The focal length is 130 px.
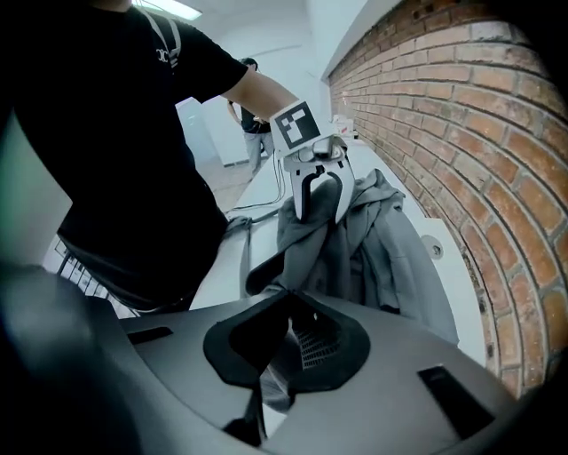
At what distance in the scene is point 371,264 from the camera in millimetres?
209

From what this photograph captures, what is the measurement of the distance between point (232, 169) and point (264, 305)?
3.418 metres

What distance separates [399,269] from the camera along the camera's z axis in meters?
0.182

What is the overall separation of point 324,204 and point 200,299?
0.322 m

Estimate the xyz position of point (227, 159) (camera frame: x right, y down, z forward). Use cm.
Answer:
(-158.6, -169.9, 297.0)

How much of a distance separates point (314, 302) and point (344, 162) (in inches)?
7.68

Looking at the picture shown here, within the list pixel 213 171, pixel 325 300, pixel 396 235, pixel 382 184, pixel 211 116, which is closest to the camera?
pixel 325 300

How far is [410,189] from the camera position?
425mm

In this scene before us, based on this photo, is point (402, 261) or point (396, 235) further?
point (396, 235)

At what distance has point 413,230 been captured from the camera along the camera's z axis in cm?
22.8

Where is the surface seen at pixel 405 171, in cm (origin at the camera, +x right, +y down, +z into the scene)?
(48.6, -23.9, 44.3)

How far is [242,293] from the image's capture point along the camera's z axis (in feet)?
0.734

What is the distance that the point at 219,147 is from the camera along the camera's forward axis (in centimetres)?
274.6

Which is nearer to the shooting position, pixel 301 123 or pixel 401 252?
pixel 301 123

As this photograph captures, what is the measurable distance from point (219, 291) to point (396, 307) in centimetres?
31.2

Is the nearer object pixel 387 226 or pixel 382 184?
pixel 387 226

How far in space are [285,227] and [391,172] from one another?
0.514 m

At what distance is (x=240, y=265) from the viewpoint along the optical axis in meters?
0.270

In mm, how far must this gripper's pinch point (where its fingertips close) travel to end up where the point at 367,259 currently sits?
184

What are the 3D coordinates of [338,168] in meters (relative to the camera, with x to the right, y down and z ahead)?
(0.074, -0.092, 0.193)

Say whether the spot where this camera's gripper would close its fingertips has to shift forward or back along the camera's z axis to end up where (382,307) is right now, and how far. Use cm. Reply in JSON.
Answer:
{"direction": "forward", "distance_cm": 5.3}

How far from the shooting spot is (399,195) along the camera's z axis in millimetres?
319

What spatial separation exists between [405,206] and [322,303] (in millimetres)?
402

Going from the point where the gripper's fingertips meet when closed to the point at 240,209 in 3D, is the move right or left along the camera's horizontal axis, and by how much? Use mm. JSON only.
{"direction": "left", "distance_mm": 163}

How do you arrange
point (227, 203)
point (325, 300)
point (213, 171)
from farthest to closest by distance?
point (213, 171) > point (227, 203) > point (325, 300)

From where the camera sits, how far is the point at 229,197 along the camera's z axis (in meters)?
2.037

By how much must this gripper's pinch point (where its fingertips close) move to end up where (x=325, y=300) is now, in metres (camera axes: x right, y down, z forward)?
(0.031, -0.001, -0.020)
